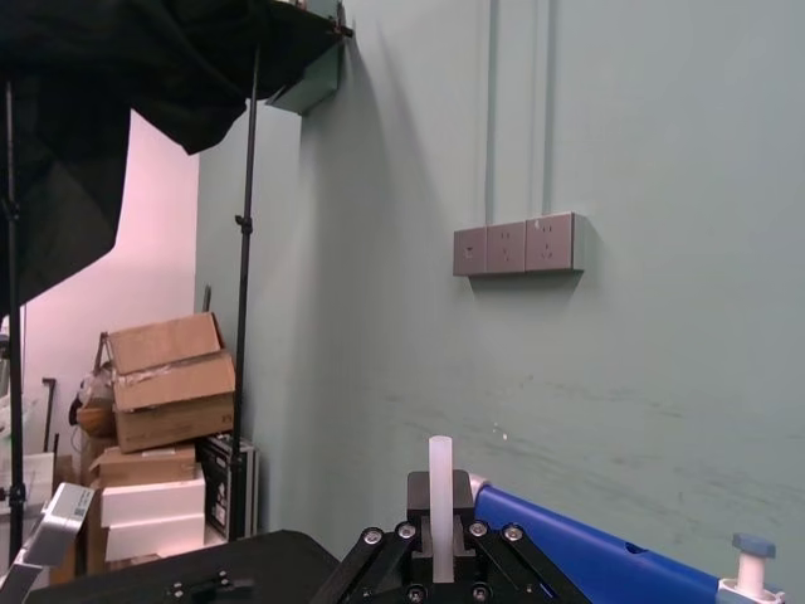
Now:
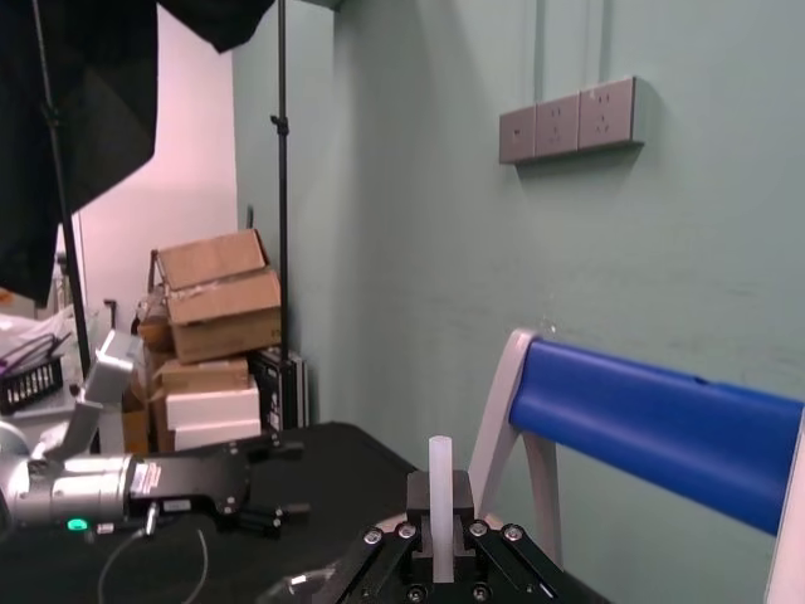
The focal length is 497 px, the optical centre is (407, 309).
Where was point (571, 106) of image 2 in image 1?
[518, 232]
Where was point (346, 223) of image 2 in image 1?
[305, 313]
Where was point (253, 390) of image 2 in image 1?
[199, 481]
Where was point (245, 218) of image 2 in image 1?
[202, 298]
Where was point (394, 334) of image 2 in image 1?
[349, 428]
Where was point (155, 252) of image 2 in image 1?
[104, 335]
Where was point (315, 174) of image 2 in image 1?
[276, 262]
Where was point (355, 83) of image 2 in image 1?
[319, 183]
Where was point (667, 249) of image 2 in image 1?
[607, 369]
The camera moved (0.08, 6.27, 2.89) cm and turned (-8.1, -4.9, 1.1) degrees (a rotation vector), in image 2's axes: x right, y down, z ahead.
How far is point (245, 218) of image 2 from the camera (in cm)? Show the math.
In image 1: (202, 298)
Lens distortion: small
Without the rotation = (202, 298) rotated by (8.1, 4.9, -1.1) degrees = (247, 232)
Shift in y = 232 - 218 = 14 px
Pixels from centre = 232 - 309 = -77 px
Depth = (focal length * move down - pixels from centre * move ahead) / shift = (497 * 6.27 - (-77) * 2.89) / 14 = (3116.19 - (-222.53)) / 14 = 3338.72 / 14 = 238.5 cm
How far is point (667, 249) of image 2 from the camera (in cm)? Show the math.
In image 1: (607, 369)
Lens distortion: small
Without the rotation = (607, 369) rotated by (8.1, 4.9, -1.1) degrees = (657, 295)
Shift in y = 295 - 249 = 46 px
Pixels from centre = 295 - 309 = -14 px
Depth = (focal length * move down - pixels from centre * move ahead) / shift = (497 * 6.27 - (-14) * 2.89) / 46 = (3116.19 - (-40.46)) / 46 = 3156.65 / 46 = 68.6 cm
